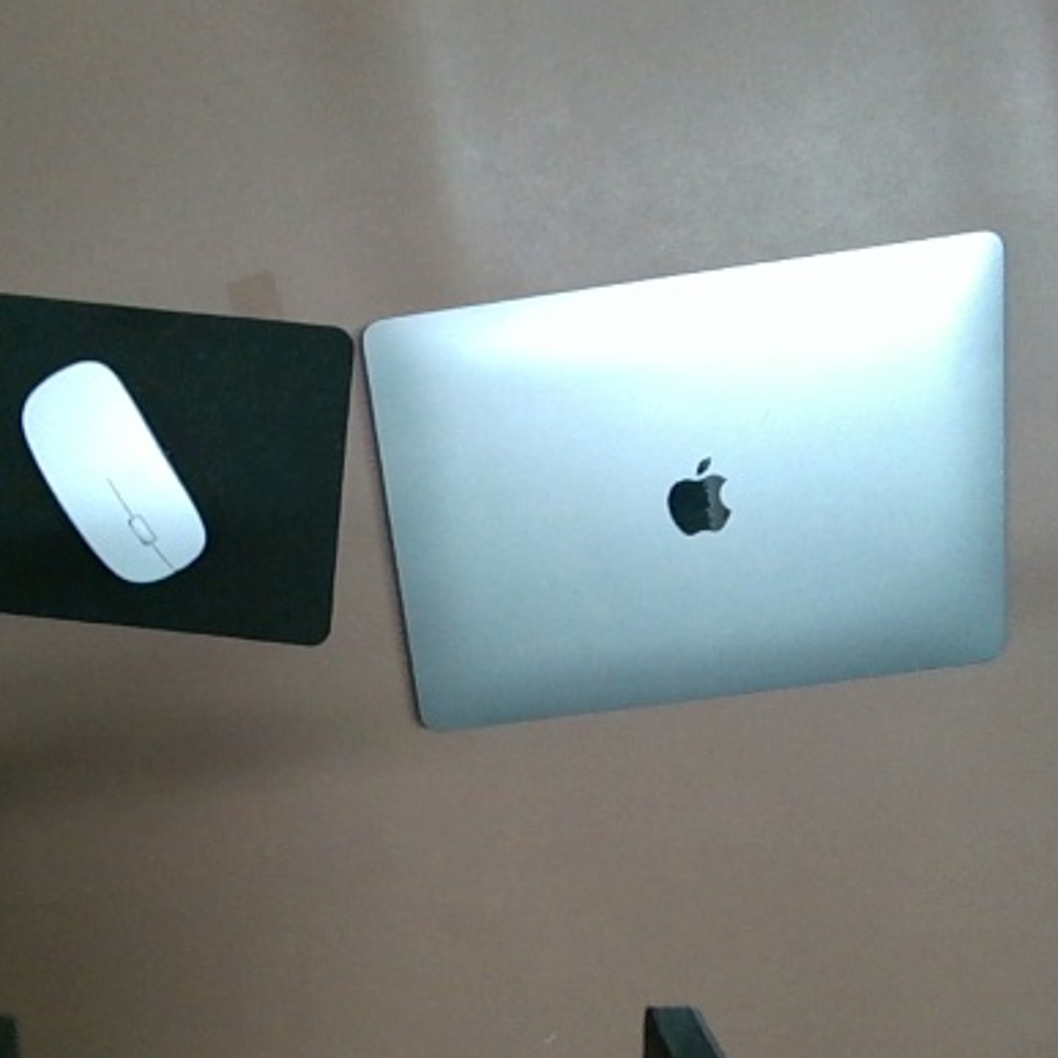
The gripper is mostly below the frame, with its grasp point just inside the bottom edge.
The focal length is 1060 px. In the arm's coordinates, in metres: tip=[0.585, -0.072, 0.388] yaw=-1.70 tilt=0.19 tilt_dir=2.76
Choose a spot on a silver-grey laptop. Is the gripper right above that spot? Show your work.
Silver-grey laptop: at (709, 485)
Going straight down, the gripper lands at: (419, 551)
Error right in the image: about 0.143 m
Error up in the image: about 0.031 m
Image right, in the arm's axes = (cos(yaw), sin(yaw)) = (cos(-1.70), sin(-1.70)) = (-0.129, -0.992)
Image up, in the arm's axes = (-sin(yaw), cos(yaw)) = (0.992, -0.129)
Move = error right * image right + error up * image up = 0.143 * (-0.129, -0.992) + 0.031 * (0.992, -0.129) = (0.012, -0.146) m
Goal = tip + move = (0.585, -0.072) + (0.012, -0.146) = (0.597, -0.218) m
Length of the move = sqrt(0.012^2 + (-0.146)^2) = 0.146 m
Lined up (within 0.02 m)? 0.146 >= 0.02, so no
